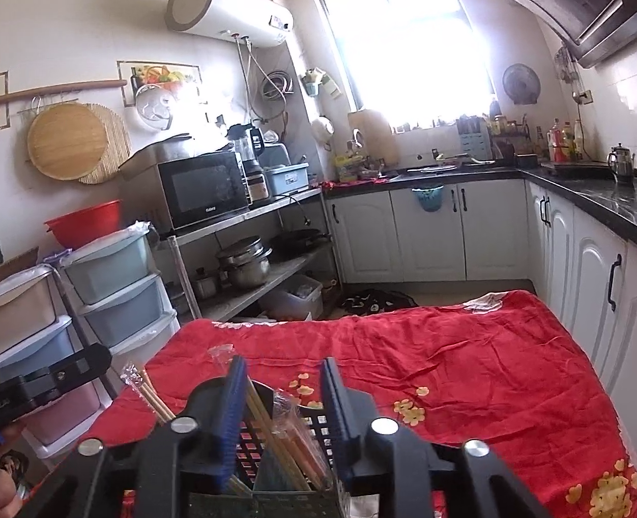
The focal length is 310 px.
Can you tell me which is farther away, the dark perforated utensil basket at pixel <271, 510> or the red floral cloth at pixel <439, 362>? Answer in a sentence.
Answer:
It's the red floral cloth.
Tell me the distance from the camera to the spot at pixel <242, 159>. Tell me briefly.
Answer:
Close to 1422 mm.
What's the camera depth reading for the microwave at pixel <205, 189>? Tell me briefly.
Answer:
About 1130 mm.
Which one's further back, the spot at pixel <424, 310> or the spot at pixel <121, 329>? Answer in a sentence.
Answer:
The spot at pixel <121, 329> is further away.
I'm trying to tell which is farther from the camera, the spot at pixel <53, 143> or the spot at pixel <410, 40>. Tell me briefly.
Answer:
the spot at pixel <410, 40>
How much distance lies between the dark perforated utensil basket at pixel <271, 510> and the red floral cloth at pixel <439, 362>, point to point? Tell me briefly.
Answer:
Around 306 mm, point to point.
Is it the spot at pixel <232, 213> or the spot at pixel <160, 416> that's closer to the camera? Answer in a sentence.
Answer:
It's the spot at pixel <160, 416>.
dist the spot at pixel <160, 416> to the microwave at pixel <205, 189>? Tell me briefly.
Answer:
Roughly 1066 mm in a straight line.
